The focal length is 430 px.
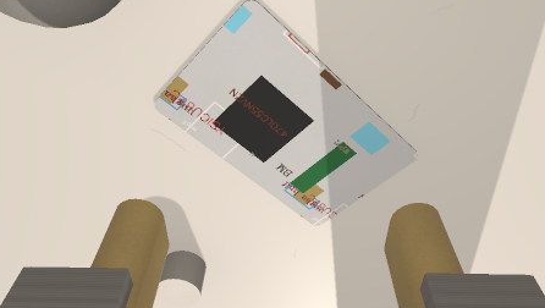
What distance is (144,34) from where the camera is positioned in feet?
0.460

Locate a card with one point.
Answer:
[284, 117]

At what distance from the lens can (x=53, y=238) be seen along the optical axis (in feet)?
0.657

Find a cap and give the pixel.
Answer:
(181, 279)

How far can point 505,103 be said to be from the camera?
0.491 ft

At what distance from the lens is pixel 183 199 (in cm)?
18.2

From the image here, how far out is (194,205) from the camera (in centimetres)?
18.4

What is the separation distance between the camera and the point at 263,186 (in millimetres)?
175
